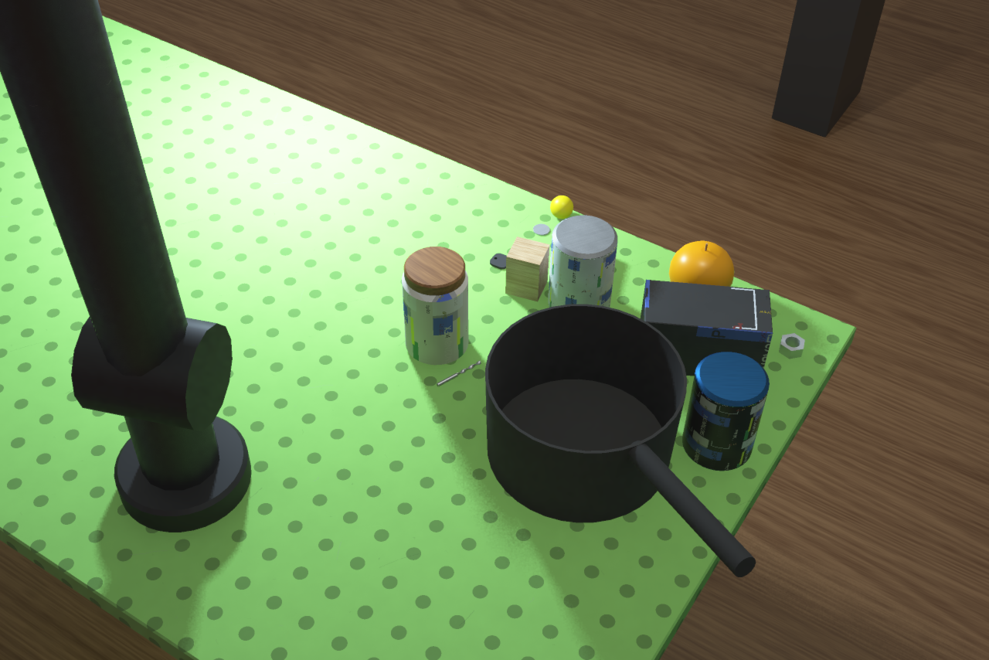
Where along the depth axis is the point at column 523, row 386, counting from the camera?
About 4.3 ft

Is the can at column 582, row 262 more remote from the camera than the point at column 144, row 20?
No

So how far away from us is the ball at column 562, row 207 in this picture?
About 4.9 ft

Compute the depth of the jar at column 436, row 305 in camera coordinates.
About 4.1 ft

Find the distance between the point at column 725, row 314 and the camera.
About 4.2 ft

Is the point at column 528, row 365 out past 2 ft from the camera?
Yes

